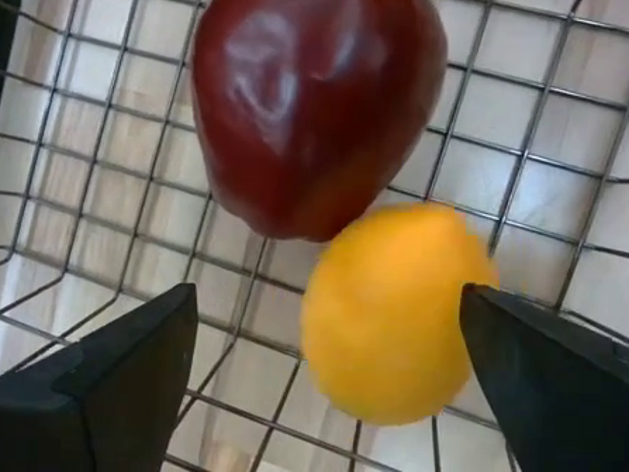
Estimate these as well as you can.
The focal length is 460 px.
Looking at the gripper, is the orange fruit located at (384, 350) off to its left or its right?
right

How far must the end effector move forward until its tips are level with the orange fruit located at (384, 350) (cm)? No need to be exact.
1 cm

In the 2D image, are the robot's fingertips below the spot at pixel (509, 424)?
no

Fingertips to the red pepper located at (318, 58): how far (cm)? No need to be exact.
6 cm

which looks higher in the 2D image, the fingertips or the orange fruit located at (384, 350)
the fingertips

